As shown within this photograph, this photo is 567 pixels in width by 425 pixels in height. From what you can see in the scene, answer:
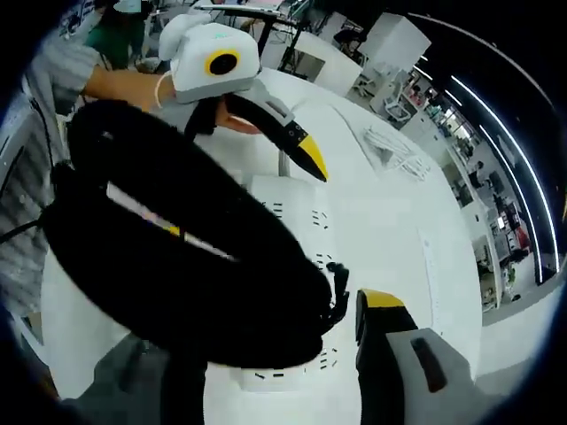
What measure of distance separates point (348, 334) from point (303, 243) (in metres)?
0.120

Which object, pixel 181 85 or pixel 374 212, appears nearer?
pixel 181 85

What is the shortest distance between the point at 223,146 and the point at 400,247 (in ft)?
1.033

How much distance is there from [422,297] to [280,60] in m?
2.016

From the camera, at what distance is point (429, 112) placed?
276.3 cm

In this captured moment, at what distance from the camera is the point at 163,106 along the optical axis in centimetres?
12.9

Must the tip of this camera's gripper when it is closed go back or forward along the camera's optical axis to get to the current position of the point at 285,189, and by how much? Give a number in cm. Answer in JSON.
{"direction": "forward", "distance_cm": 6.5}

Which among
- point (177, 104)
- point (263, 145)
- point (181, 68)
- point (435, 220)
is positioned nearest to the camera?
point (181, 68)

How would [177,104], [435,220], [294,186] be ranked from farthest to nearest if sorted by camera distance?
[435,220] > [294,186] > [177,104]

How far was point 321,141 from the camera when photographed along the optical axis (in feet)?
1.035

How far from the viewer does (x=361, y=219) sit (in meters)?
0.258

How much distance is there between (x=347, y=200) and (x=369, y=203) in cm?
5.0

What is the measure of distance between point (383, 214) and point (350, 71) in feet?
6.520

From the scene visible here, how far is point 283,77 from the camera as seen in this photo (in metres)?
0.427

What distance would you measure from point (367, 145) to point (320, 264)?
33.8 cm

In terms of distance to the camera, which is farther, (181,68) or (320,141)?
(320,141)

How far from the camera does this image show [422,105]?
8.757 feet

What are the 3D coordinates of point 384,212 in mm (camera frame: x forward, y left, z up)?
(289, -175, 1)

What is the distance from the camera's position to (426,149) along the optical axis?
1.869 meters

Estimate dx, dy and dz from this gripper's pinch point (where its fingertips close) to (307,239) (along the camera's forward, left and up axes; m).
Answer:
(0.046, -0.013, 0.030)

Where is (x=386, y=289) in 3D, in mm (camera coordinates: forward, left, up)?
(216, -146, -106)

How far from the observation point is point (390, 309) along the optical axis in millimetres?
74

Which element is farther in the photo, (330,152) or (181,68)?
(330,152)

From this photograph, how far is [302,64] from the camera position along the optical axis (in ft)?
4.773

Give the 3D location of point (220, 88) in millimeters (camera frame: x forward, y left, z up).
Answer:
(136, 56, 112)

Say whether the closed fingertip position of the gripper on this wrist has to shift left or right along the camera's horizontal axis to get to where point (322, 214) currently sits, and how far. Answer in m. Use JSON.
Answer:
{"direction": "right", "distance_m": 0.033}

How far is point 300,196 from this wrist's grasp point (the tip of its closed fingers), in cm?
10.0
